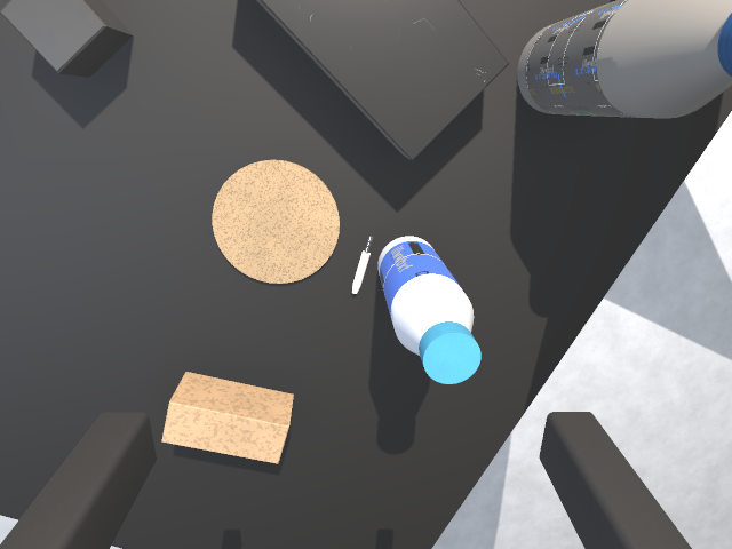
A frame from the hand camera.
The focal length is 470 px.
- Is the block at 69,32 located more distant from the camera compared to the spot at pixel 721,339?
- Nope.
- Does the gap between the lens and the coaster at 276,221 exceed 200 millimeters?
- Yep.
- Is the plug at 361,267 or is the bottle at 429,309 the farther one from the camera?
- The plug.
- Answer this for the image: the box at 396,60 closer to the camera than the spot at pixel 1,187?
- Yep.
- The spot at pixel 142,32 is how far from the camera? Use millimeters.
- About 315 millimeters.
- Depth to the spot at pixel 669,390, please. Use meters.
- About 1.195 meters.
